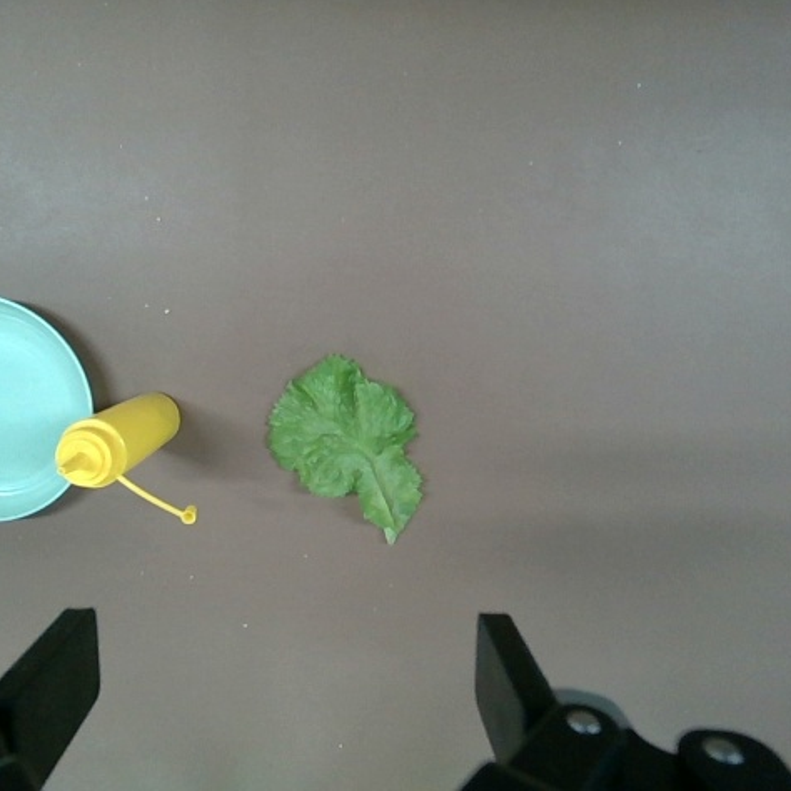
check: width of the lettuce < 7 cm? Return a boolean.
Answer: false
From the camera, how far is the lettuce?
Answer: about 55.3 cm
